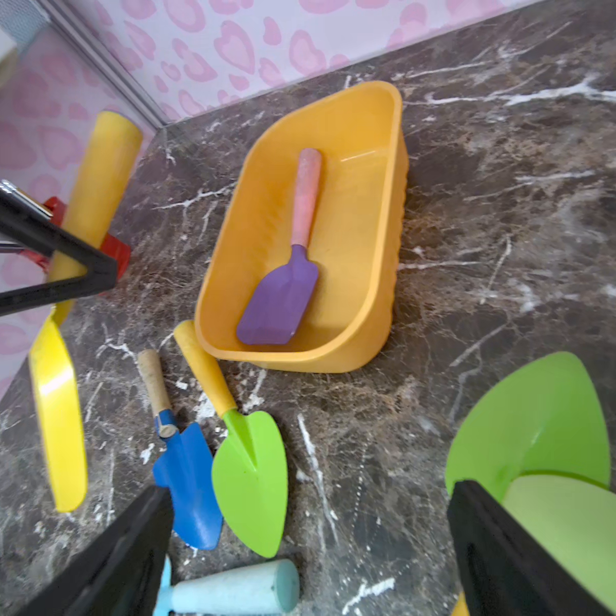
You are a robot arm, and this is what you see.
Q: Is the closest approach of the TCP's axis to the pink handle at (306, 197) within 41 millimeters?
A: Yep.
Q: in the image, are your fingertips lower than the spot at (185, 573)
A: Nope.
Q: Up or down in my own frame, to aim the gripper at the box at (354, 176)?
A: up
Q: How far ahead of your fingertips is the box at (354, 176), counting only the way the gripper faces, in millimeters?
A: 308
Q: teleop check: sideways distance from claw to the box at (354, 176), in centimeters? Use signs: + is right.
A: 4.9
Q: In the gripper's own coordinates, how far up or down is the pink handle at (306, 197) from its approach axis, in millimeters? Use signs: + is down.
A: -26
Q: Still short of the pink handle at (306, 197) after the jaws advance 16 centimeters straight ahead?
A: Yep.
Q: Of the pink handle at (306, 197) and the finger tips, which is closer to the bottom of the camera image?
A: The finger tips.
